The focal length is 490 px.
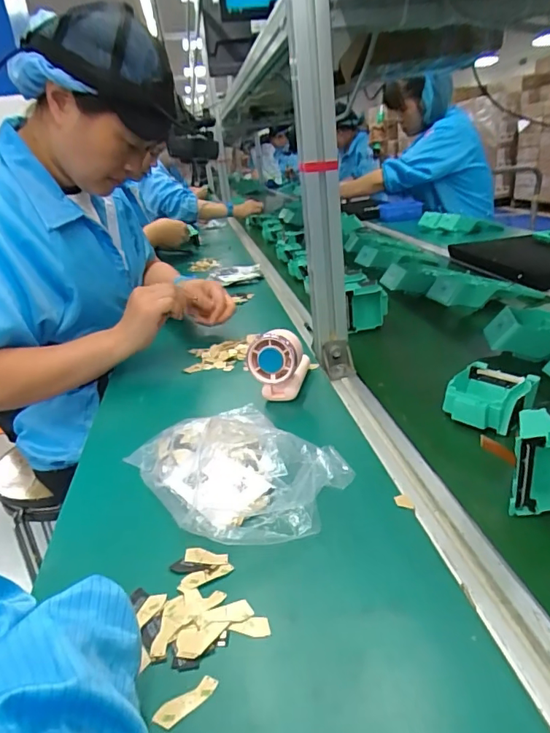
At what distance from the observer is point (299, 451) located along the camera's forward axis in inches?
16.61

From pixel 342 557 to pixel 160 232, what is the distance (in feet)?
4.196

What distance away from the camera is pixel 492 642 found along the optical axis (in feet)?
0.952

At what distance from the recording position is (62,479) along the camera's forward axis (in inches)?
33.92

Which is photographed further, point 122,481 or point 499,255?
point 499,255

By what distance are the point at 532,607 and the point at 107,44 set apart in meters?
0.778

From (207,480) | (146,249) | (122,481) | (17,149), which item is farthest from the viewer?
(146,249)

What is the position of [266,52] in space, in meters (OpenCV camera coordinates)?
(-0.018, -0.686, 1.074)

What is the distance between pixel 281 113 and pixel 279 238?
100.9 centimetres

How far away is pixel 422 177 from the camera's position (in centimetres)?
191.7

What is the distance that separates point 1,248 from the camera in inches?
26.28

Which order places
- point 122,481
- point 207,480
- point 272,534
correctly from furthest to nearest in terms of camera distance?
1. point 122,481
2. point 207,480
3. point 272,534

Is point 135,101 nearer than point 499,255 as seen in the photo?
Yes

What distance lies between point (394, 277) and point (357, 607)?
2.444 feet

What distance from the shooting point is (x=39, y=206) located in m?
0.705

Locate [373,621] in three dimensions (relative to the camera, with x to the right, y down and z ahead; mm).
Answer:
(63, 163, 314)

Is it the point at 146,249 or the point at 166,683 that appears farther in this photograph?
the point at 146,249

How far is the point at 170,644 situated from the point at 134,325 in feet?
1.490

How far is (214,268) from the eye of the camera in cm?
136.6

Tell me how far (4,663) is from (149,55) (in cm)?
73.2

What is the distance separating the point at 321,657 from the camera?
29.4 centimetres

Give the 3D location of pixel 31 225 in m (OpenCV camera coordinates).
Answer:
(-0.343, -0.198, 0.694)

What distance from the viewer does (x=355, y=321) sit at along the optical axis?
0.802 meters
